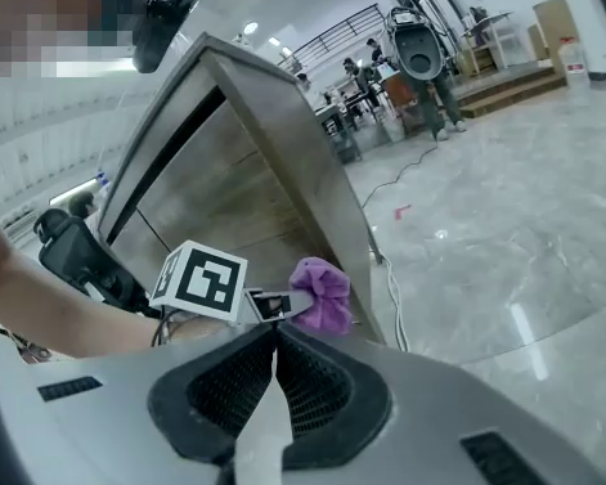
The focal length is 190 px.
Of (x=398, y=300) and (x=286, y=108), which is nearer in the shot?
(x=286, y=108)

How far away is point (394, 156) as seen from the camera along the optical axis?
5.928 feet

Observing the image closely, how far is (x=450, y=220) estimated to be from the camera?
777 mm

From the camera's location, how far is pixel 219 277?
0.562ft

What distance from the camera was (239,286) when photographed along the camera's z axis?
0.179 m

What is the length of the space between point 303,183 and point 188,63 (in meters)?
0.234

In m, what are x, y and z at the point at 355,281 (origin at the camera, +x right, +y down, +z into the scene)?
(0.100, 0.073, 0.368)

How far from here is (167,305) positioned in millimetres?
139

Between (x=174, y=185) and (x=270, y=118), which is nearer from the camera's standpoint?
(x=270, y=118)

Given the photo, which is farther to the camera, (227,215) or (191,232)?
(191,232)

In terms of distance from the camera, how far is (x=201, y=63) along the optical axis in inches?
6.75

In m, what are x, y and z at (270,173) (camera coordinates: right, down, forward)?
(-0.043, -0.095, 0.252)

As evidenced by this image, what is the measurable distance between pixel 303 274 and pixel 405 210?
38.09 inches

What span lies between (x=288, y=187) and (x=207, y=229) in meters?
0.195

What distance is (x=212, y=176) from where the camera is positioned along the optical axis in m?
0.276

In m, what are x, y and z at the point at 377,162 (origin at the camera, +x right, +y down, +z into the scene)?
(0.795, -0.815, 1.905)

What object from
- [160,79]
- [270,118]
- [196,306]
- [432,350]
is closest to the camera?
[196,306]

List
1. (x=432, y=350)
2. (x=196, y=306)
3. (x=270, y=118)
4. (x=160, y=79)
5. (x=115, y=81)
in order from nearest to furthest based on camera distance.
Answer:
(x=196, y=306) → (x=270, y=118) → (x=432, y=350) → (x=115, y=81) → (x=160, y=79)

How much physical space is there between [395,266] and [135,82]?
12.775ft

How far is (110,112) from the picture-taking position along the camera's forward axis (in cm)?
165.4

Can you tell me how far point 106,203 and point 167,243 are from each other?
0.251m

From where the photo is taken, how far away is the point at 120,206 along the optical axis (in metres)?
0.376

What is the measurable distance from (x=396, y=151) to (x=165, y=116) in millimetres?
2216
